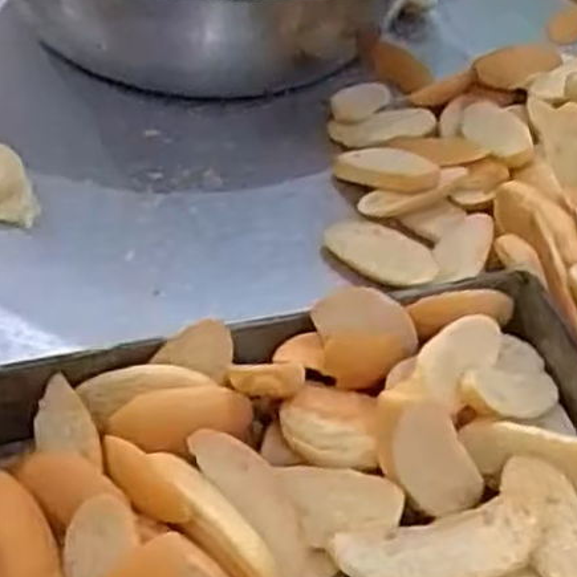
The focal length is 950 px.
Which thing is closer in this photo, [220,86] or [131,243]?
[131,243]

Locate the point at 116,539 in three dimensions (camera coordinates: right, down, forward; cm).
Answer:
(-8.4, 12.1, 47.2)

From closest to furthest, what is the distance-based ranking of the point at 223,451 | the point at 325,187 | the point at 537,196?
the point at 223,451 → the point at 537,196 → the point at 325,187

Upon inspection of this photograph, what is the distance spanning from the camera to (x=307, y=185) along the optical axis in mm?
741

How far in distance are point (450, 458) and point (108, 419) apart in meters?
0.191

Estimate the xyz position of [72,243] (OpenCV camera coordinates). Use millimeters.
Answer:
(-155, -32, 679)

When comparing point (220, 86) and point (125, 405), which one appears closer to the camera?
point (125, 405)

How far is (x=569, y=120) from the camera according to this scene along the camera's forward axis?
744 mm

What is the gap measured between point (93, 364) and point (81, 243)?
16.9cm

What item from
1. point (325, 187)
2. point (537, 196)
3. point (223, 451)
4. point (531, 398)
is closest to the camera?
point (223, 451)

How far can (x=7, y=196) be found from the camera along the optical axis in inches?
26.16

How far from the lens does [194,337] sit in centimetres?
53.1

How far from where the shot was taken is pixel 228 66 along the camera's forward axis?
0.761m

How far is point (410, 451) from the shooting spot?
1.685 feet

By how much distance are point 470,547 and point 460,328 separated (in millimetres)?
122

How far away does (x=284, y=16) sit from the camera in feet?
2.412

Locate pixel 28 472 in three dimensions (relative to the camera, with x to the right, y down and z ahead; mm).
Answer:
(-136, 96, 506)

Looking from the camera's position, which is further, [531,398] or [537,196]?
[537,196]

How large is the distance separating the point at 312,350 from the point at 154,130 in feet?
0.966

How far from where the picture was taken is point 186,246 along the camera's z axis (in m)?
0.684

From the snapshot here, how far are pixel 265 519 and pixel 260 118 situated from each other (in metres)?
0.398

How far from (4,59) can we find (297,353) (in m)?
0.408

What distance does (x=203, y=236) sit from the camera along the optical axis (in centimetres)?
69.1
